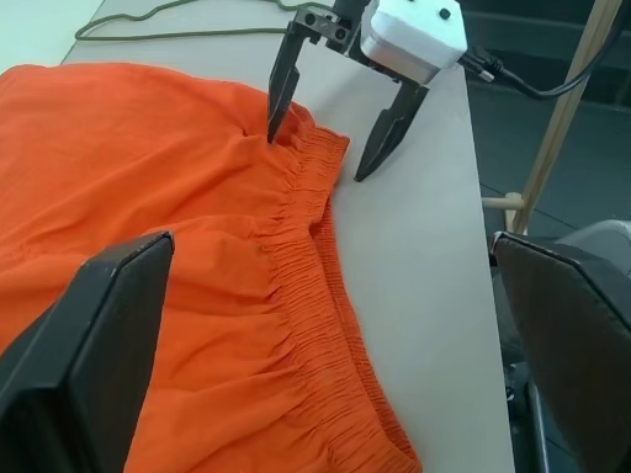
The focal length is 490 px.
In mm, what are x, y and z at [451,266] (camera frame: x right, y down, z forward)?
(79, 17, 292)

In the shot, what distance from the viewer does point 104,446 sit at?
0.223 ft

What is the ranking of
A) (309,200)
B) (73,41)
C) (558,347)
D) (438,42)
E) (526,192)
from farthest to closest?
(526,192) → (73,41) → (309,200) → (438,42) → (558,347)

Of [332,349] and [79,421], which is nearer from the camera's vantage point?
[79,421]

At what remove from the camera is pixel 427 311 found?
279 millimetres

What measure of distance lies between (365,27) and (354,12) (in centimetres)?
5.6

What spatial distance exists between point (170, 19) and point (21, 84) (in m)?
0.17

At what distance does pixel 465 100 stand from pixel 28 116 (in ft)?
1.18

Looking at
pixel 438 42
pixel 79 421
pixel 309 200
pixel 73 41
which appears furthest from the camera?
pixel 73 41

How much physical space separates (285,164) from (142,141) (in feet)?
0.40

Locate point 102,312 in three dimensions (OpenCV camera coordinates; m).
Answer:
(-0.031, 0.011, 0.068)

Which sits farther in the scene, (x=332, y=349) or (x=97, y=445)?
(x=332, y=349)

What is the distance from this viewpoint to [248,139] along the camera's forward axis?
337 millimetres

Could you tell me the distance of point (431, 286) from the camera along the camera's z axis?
28.7 centimetres

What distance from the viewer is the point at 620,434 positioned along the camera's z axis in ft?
0.23

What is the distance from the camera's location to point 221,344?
0.27m

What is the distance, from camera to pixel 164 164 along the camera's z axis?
0.35m

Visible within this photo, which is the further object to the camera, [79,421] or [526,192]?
[526,192]

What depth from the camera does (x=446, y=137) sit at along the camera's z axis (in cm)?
35.3

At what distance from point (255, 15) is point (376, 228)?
0.30 meters

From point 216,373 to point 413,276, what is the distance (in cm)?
12.6

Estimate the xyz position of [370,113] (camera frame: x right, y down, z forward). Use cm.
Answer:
(4.2, -9.7, 38.1)

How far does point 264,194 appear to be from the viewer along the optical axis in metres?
0.32
